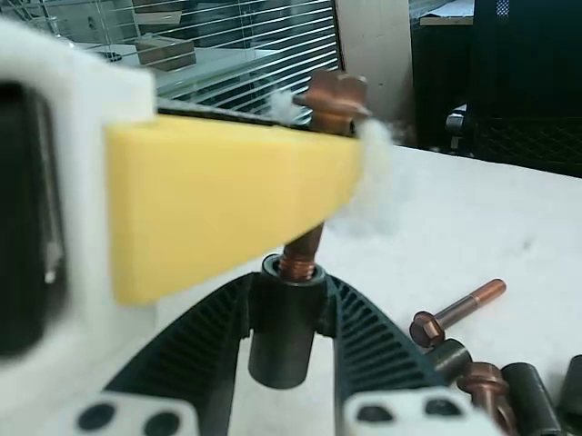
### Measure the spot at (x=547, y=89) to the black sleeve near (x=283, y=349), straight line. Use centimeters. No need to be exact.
71 centimeters

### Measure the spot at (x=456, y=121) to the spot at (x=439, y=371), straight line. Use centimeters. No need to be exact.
66 centimeters

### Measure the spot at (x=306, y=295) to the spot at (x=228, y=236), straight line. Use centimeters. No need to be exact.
5 centimeters

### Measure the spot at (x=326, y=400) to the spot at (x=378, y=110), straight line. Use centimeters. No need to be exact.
127 centimeters

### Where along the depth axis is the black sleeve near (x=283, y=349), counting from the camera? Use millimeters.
121 millimeters

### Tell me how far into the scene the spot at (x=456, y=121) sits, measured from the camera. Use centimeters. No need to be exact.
77 centimeters

